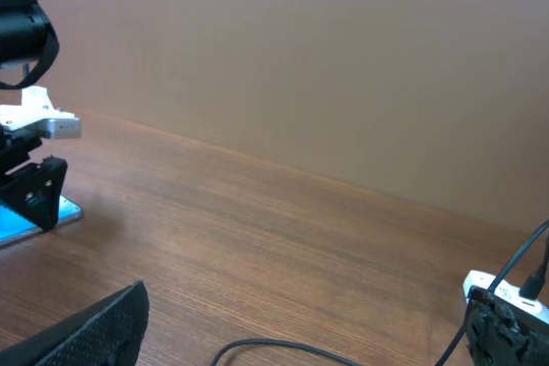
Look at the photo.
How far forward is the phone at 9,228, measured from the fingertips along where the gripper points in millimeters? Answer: 219 mm.
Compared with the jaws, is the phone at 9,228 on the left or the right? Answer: Left.
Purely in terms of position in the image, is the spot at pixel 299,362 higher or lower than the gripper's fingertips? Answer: Lower.
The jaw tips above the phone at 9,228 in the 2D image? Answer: No.
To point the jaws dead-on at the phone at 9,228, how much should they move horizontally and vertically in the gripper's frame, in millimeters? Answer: Left by 316 mm and down by 116 mm.
